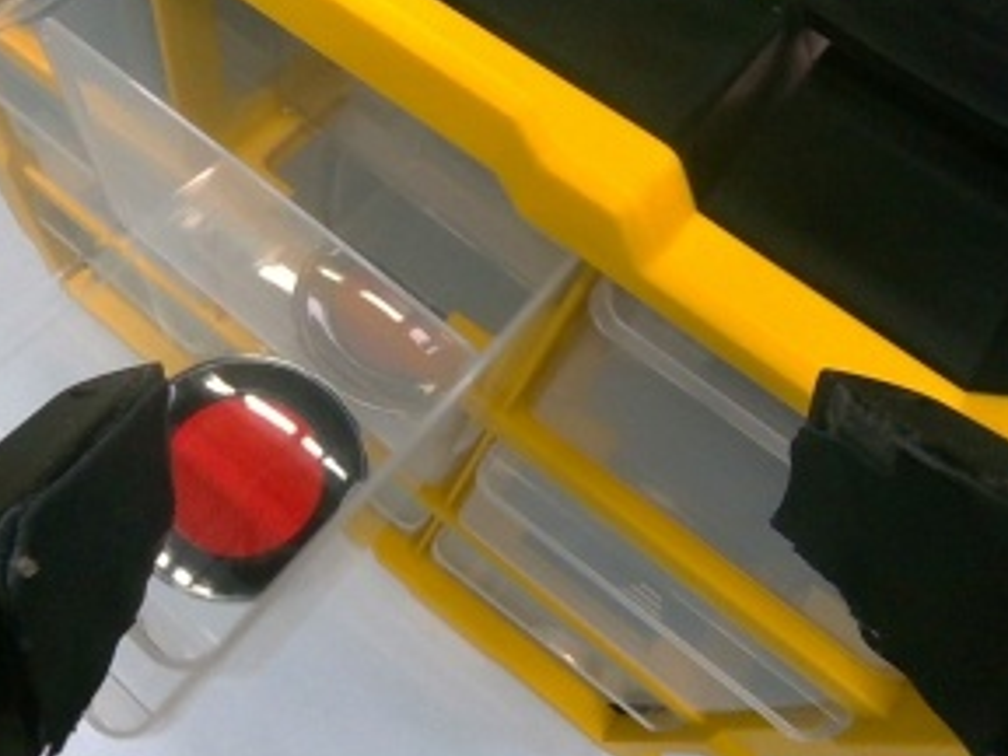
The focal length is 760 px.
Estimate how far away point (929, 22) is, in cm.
14.1
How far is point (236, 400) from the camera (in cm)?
19.0
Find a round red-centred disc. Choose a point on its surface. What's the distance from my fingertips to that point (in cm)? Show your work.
Where the fingertips would meet: pixel (464, 424), depth ≈ 11.2 cm
Round red-centred disc: pixel (250, 470), depth ≈ 18.5 cm
Ahead = object depth - fingertip depth = 18.5 - 11.2 = 7.3 cm
Right of the fingertips ≈ -4.6 cm
Down from the fingertips ≈ 1.7 cm
Distance = √(ahead² + right² + down²) = √(7.3² + (-4.6)² + 1.7²) = 8.8 cm
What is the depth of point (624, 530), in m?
0.205
